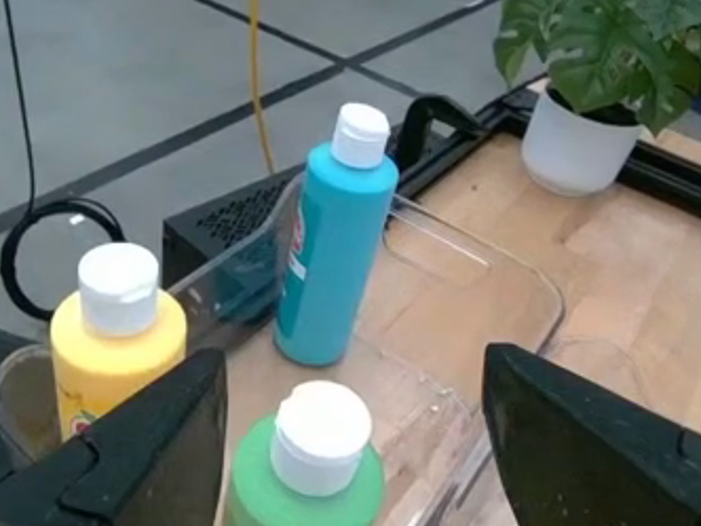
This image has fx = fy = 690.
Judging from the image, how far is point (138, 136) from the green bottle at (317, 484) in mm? The distance is about 2187 mm.
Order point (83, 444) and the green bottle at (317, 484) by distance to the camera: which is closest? That's point (83, 444).
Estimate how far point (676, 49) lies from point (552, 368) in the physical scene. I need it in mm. 507 mm
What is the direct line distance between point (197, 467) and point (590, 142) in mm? Somewhere around 575 mm.
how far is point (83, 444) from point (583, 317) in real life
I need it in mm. Close to 504 mm.
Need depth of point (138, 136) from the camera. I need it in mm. Its depth is about 2213 mm.
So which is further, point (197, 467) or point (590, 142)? Point (590, 142) is farther.
